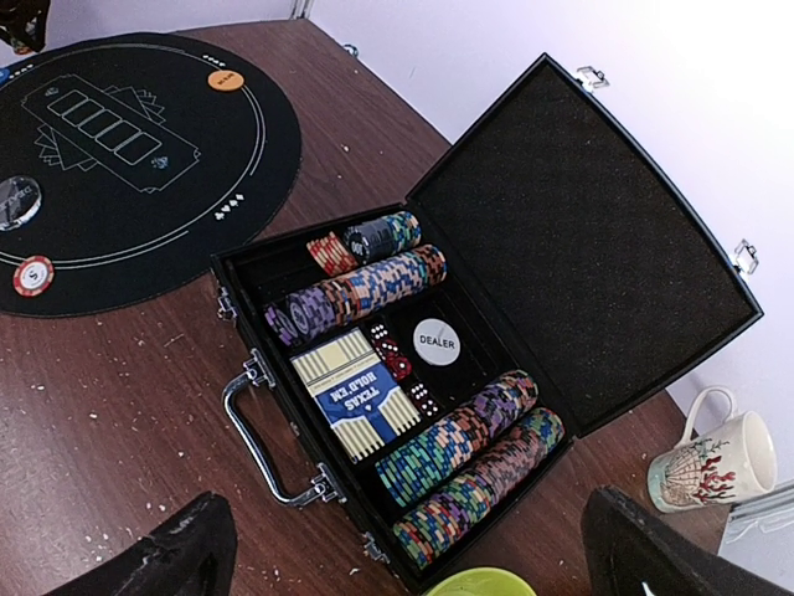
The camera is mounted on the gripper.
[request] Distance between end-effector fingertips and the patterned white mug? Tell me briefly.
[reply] Estimated at 406 millimeters.
